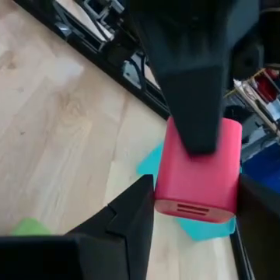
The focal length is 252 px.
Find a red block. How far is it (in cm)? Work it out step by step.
Position in the image: (199, 168)
Opposite edges: (160, 165), (239, 172)
Span in the image = sqrt((239 - 160)^2 + (172 - 165)^2) = 79 px
Actual span ≈ 3.1 cm
Distance from the camera = focal length * actual span / span in the image = 252 * 3.1 / 79 = 9.9 cm
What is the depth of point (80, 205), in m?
0.296
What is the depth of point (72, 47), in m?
0.467
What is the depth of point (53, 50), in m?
0.419
